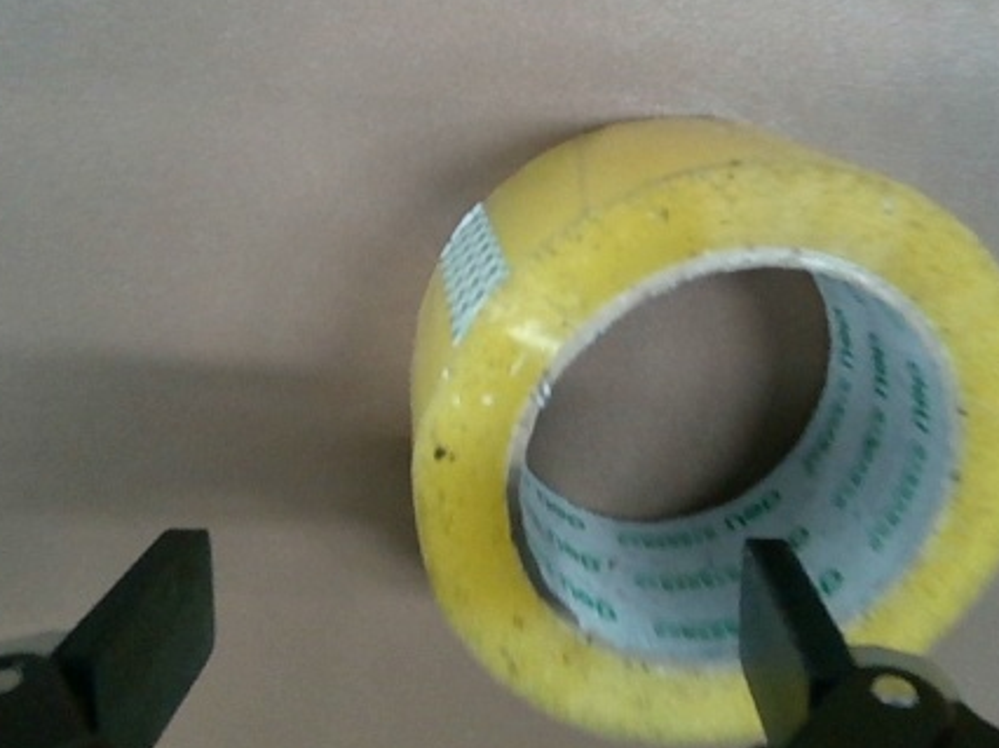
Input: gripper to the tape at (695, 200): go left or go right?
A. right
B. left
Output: A
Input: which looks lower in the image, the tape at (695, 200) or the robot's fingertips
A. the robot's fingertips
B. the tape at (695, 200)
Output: A
